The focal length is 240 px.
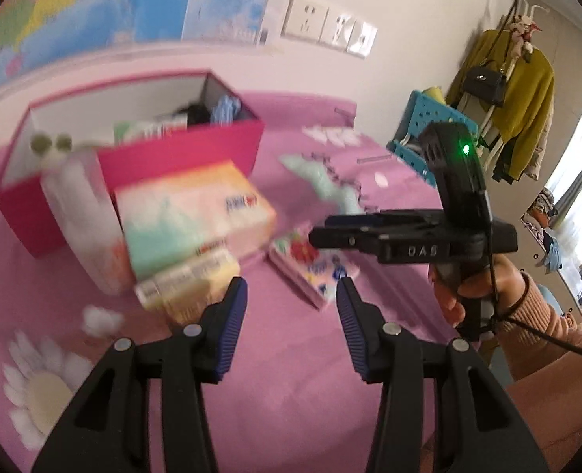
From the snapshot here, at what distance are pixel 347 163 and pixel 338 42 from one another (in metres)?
0.282

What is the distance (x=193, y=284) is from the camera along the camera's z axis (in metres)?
0.144

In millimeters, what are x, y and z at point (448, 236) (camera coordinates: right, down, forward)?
(101, 1, 132)

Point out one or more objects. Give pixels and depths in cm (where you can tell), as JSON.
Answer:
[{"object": "yellow pack", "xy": [190, 283], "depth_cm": 14.3}, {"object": "blue checked cloth", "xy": [226, 109], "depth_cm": 23.0}, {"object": "large tissue pack", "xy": [190, 216], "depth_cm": 17.2}, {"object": "small flowered tissue pack", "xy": [312, 263], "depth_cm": 21.2}, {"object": "green plush toy", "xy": [50, 145]}, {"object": "white cylindrical container", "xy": [84, 220], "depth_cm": 11.1}]

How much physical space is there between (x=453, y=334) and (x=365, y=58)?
1.958ft

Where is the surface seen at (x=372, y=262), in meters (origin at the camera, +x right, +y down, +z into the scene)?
(0.093, 0.031, 0.269)

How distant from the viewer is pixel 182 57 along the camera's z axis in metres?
0.267

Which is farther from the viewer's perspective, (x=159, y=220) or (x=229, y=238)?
(x=229, y=238)

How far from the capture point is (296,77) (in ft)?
1.362

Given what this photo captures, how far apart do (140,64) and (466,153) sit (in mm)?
405

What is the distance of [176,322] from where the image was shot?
0.148 meters

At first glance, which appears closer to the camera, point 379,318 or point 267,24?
point 379,318

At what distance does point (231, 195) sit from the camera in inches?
7.86

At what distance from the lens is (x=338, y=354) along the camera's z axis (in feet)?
0.621

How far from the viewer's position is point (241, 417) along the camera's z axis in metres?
0.137

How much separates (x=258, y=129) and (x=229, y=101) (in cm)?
5.2

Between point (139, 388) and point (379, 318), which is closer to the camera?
point (139, 388)

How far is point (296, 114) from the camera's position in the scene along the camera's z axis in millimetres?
462
